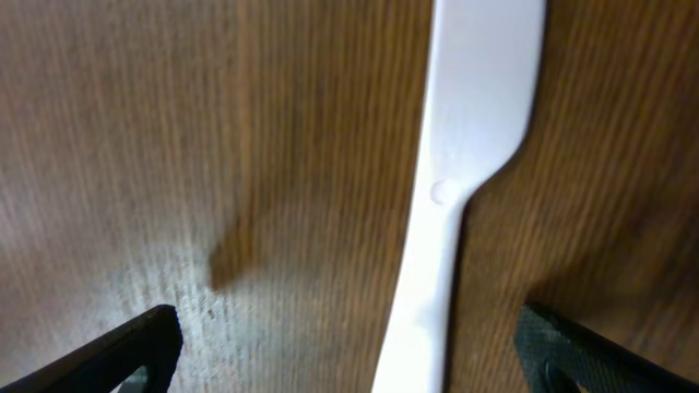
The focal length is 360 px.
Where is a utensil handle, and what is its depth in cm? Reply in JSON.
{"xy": [411, 359], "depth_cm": 10.3}
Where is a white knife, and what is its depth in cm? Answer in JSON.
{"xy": [486, 31], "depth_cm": 7.4}
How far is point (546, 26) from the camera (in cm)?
7.4
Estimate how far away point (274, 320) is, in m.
0.107
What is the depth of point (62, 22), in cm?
8.4
